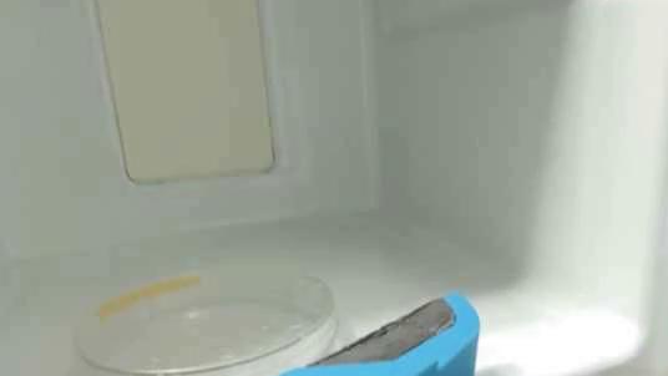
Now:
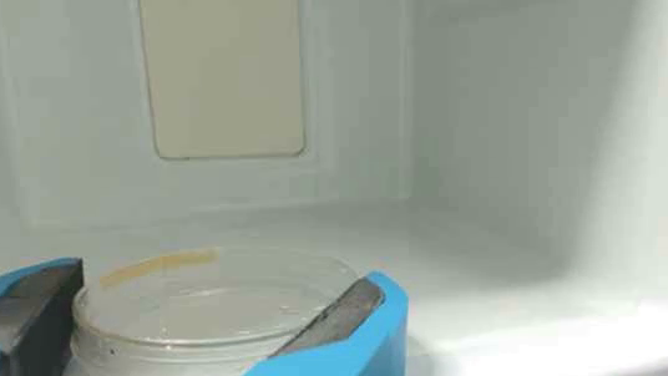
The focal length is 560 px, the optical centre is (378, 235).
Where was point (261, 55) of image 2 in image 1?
[226, 77]
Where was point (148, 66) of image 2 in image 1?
[116, 93]
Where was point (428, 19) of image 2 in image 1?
[386, 35]
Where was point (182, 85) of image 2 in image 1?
[150, 110]
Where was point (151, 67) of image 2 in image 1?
[119, 94]
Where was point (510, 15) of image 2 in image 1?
[460, 35]
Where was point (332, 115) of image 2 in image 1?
[299, 131]
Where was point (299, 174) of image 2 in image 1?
[270, 190]
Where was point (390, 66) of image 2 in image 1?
[353, 81]
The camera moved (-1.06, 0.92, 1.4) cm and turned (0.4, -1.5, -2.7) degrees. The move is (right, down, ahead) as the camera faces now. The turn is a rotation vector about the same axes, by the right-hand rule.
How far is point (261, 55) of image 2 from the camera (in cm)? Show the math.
Same point in image 1: (226, 77)
Lens distortion: small
Corrected for the turn = (226, 77) rotated by (-0.4, 1.5, 2.7) degrees = (249, 76)
Disparity in y = 76 - 55 = 21 px
Pixels from centre = 76 - 235 = -159 px
Depth = (focal length * move down - pixels from centre * move ahead) / disparity = (560 * 0.92 - (-159) * 1.4) / 21 = (515.2 - (-222.6)) / 21 = 737.8 / 21 = 35.1 cm
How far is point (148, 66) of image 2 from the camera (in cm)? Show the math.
Same point in image 1: (116, 93)
Lens distortion: small
Corrected for the turn = (116, 93) rotated by (-0.4, 1.5, 2.7) degrees = (141, 87)
Disparity in y = 87 - 66 = 21 px
Pixels from centre = 87 - 235 = -148 px
Depth = (focal length * move down - pixels from centre * move ahead) / disparity = (560 * 0.92 - (-148) * 1.4) / 21 = (515.2 - (-207.2)) / 21 = 722.4 / 21 = 34.4 cm
